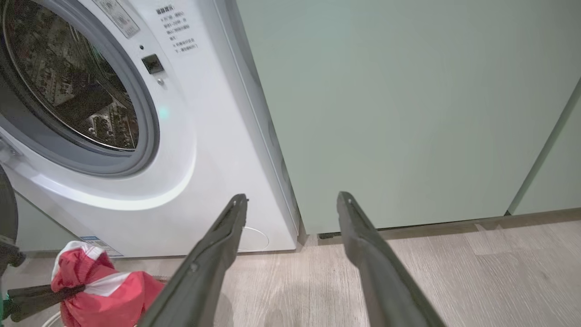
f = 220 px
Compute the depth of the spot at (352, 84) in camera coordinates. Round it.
29 cm

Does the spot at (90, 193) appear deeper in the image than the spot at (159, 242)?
No

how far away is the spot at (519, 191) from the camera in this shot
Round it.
40 cm

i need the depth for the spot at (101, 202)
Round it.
49 cm

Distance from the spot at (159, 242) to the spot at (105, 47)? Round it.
48 cm

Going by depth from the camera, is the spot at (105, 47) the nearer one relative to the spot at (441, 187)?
Yes

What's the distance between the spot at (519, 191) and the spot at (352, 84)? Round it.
40 cm

